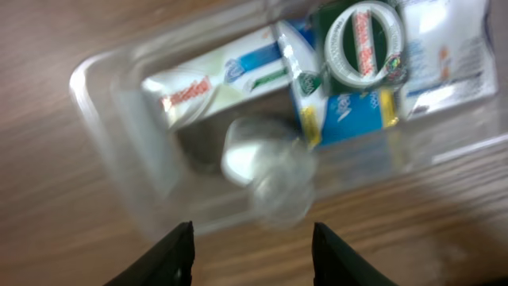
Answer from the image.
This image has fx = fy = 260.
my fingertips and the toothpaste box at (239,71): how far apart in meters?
The distance from the fingertips to the toothpaste box at (239,71) is 0.154 m.
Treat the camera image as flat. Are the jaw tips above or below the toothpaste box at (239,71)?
In the camera image, the jaw tips are below the toothpaste box at (239,71).
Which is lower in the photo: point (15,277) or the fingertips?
In the photo, point (15,277) appears lower than the fingertips.
